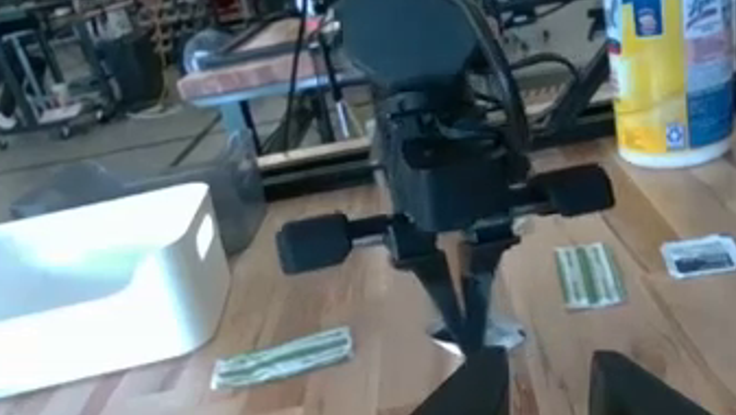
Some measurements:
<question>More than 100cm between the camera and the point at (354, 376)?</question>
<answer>nope</answer>
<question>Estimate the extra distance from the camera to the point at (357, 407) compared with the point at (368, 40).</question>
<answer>8.2cm</answer>
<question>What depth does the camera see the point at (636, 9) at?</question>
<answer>56.9cm</answer>
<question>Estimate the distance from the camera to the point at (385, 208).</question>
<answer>68.2cm</answer>
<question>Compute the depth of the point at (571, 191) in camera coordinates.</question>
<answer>38.2cm</answer>
